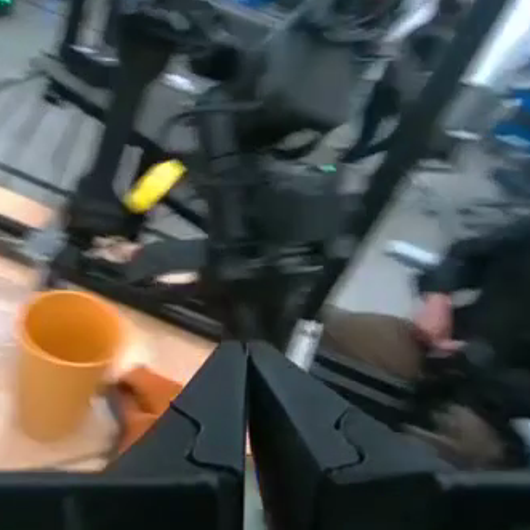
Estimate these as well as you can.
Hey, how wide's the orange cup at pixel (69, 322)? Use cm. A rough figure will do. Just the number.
6

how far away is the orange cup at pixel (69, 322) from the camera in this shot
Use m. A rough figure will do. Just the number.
0.41

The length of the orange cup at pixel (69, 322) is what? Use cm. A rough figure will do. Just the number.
11

